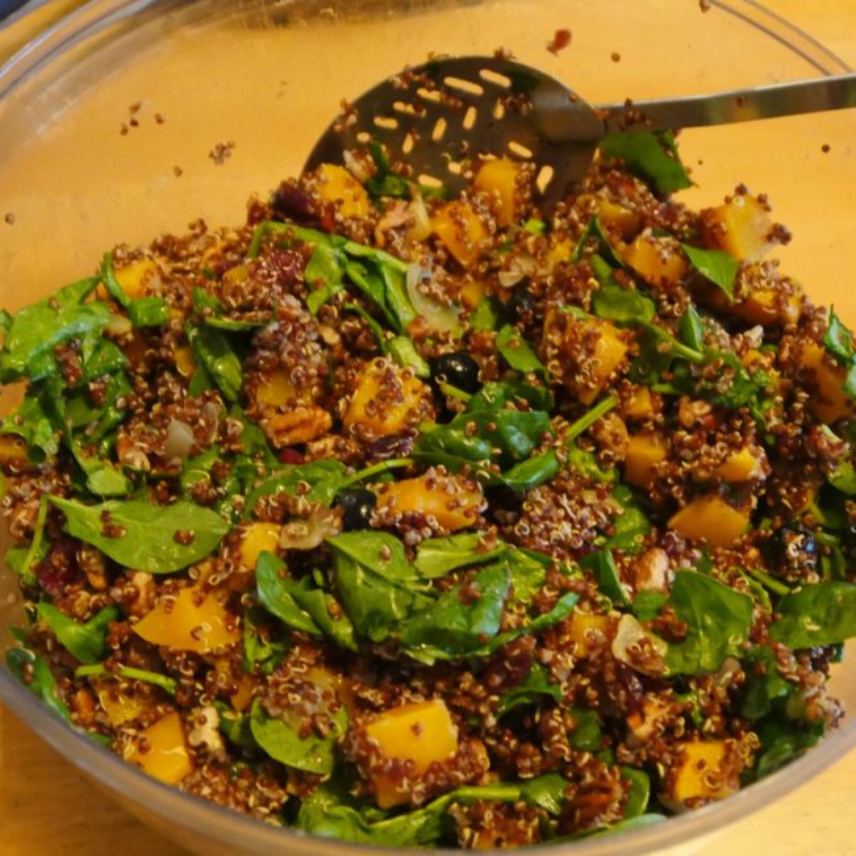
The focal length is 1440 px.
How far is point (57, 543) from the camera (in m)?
0.352
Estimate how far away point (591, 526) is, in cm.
35.9
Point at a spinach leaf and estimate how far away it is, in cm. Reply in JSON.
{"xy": [145, 531], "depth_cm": 34.6}
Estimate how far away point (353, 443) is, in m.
0.365
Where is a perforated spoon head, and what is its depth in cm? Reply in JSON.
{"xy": [470, 124], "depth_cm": 40.9}
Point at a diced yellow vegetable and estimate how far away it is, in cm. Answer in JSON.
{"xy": [410, 743], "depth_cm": 31.5}
